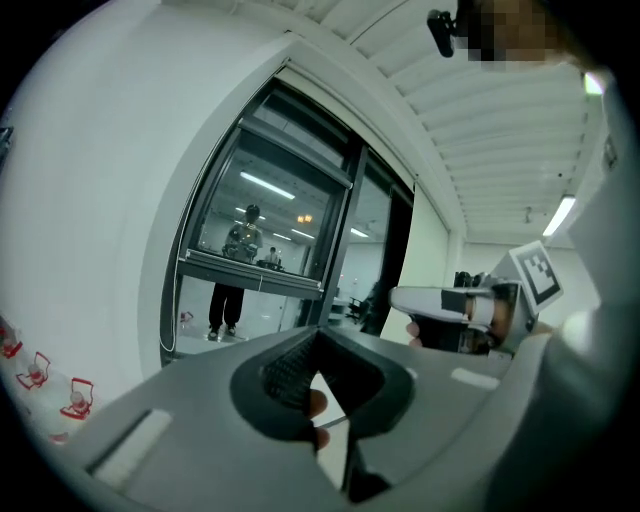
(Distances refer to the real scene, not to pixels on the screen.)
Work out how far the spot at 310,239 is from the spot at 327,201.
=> 11.0 in
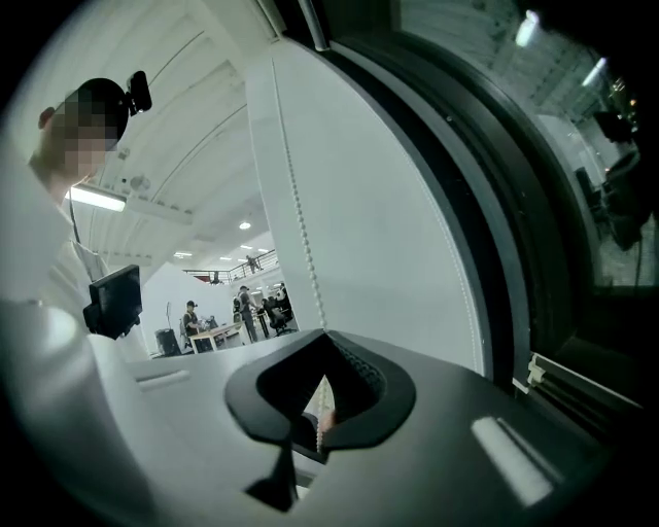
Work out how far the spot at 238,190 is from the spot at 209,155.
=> 21.0 in
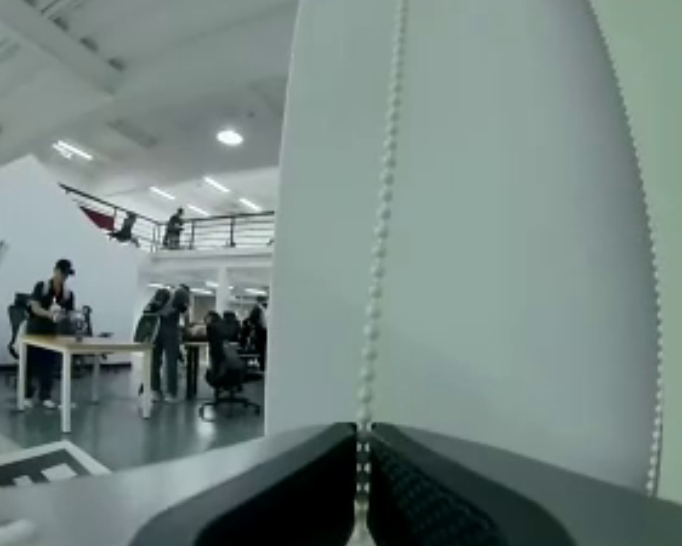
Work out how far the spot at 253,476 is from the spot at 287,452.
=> 0.5 in
